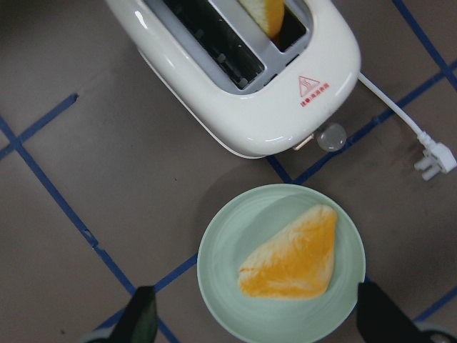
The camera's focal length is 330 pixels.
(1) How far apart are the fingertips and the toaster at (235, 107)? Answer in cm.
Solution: About 14 centimeters.
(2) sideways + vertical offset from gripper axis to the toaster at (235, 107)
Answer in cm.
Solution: Left: 1 centimeter, up: 9 centimeters.
